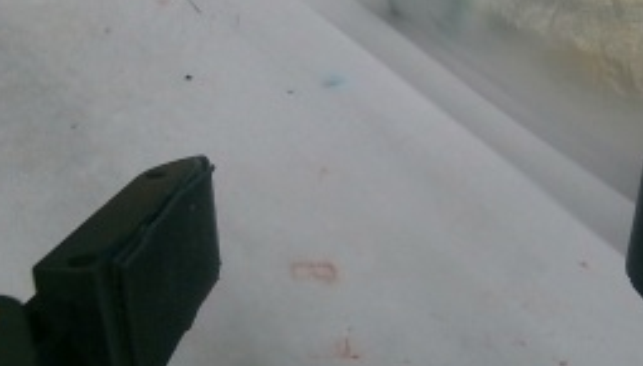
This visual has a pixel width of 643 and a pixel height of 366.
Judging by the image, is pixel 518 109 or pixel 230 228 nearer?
pixel 230 228

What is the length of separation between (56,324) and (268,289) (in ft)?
0.317

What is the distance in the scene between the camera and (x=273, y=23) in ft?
0.902

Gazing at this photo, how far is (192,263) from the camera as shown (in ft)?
0.303

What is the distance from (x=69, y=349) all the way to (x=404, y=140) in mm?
173

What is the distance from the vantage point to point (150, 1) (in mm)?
269

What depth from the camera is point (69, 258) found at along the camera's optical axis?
71mm

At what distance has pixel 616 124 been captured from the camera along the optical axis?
22.1cm

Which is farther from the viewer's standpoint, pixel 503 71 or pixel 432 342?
pixel 503 71

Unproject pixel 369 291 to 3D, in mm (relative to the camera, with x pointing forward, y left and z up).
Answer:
(169, -15, -33)

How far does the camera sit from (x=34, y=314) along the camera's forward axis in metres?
0.071

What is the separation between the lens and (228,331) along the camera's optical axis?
15.3 cm

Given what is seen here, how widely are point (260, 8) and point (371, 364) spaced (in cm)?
19.7

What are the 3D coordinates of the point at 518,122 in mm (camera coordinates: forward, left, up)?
(251, -93, 29)

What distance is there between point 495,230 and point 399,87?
89mm

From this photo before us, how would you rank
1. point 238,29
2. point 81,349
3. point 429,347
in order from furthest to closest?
point 238,29 > point 429,347 > point 81,349

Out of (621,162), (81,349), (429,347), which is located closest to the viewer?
(81,349)

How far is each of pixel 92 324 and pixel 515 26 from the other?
0.226m

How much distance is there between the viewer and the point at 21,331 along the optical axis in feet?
0.211

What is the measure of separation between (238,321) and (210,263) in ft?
0.198

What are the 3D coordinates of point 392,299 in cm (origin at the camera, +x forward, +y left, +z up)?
(16.9, -2.2, -3.6)

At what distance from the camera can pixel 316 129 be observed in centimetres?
22.1
